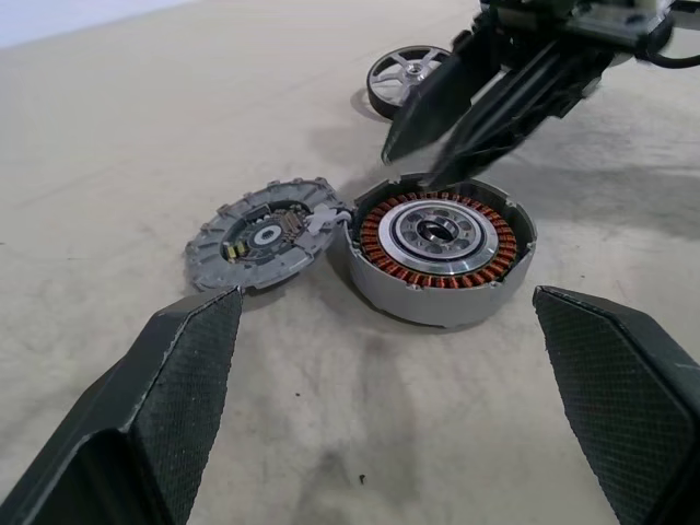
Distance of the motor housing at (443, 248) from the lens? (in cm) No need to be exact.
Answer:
20 cm
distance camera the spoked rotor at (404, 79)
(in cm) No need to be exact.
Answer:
33 cm
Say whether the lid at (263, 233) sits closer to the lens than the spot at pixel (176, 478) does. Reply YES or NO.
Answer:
NO
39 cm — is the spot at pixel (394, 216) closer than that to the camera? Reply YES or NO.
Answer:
YES
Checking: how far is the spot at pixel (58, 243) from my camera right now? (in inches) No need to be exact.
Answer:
10 in
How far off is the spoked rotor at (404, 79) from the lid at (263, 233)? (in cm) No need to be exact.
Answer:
18 cm
